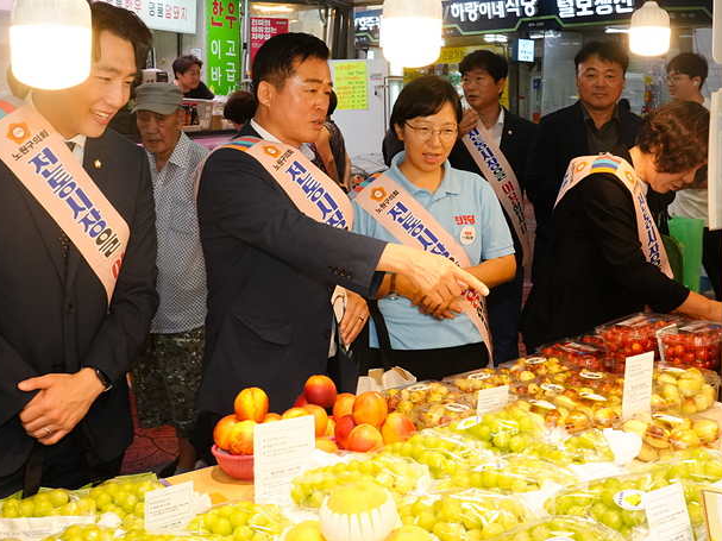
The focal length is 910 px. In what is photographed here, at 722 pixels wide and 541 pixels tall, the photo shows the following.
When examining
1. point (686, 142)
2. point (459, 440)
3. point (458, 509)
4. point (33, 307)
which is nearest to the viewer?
point (458, 509)

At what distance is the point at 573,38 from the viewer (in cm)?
1350

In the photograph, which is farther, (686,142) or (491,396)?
(686,142)

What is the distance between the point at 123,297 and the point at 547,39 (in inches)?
487

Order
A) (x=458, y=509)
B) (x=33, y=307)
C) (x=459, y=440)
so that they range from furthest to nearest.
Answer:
(x=33, y=307) → (x=459, y=440) → (x=458, y=509)

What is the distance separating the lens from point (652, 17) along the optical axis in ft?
20.2

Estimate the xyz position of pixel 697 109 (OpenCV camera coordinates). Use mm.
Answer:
(1152, -549, 3033)

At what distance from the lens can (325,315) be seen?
2779 mm

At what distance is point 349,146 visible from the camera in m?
6.95

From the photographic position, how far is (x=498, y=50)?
1486 centimetres

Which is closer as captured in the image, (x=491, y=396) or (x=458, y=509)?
(x=458, y=509)

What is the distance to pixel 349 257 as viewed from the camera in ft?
8.19

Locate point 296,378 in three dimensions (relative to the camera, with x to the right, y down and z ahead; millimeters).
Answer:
(-186, 317, 2721)

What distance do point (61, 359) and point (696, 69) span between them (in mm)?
4658

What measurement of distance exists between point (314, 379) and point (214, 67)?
8414 mm

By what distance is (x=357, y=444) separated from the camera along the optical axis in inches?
83.6

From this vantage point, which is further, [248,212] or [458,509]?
[248,212]

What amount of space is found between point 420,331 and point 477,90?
2.33 metres

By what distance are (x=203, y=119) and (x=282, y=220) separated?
4.50 metres

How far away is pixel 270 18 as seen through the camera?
34.5 feet

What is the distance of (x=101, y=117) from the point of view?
2433mm

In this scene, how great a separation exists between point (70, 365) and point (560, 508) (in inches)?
53.2

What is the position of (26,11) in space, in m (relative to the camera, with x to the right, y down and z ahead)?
(-0.59, -0.46, 1.65)
